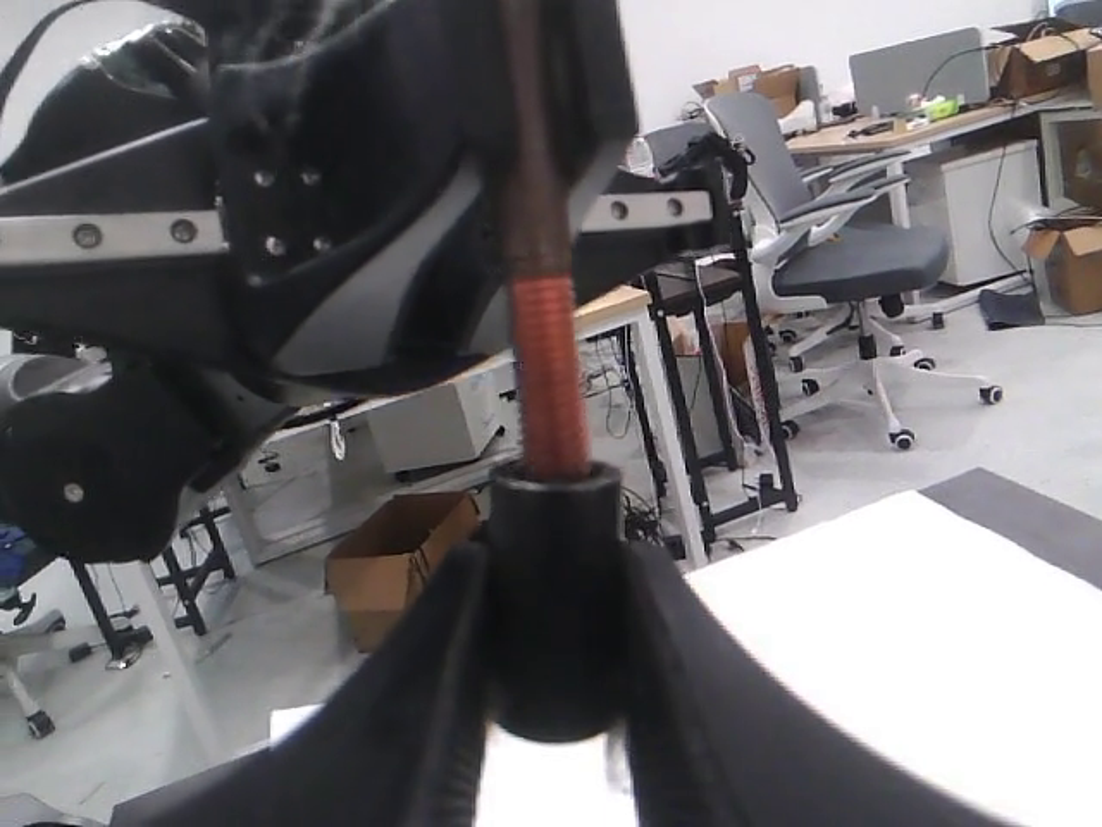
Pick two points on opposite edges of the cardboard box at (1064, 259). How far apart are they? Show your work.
True span ~ 27.7 cm
Opposite edges: (1064, 230), (1064, 309)
Span in the image = 309 - 230 = 79 px
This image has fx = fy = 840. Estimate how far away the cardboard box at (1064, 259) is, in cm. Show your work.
Depth = focal length * true span / span in the image = 840 * 27.7 / 79 = 294.5 cm
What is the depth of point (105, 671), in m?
2.383
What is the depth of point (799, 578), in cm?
70.4
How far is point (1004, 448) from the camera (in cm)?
226.0
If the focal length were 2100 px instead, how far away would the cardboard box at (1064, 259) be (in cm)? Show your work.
Depth = focal length * true span / span in the image = 2100 * 27.7 / 79 = 736.3 cm
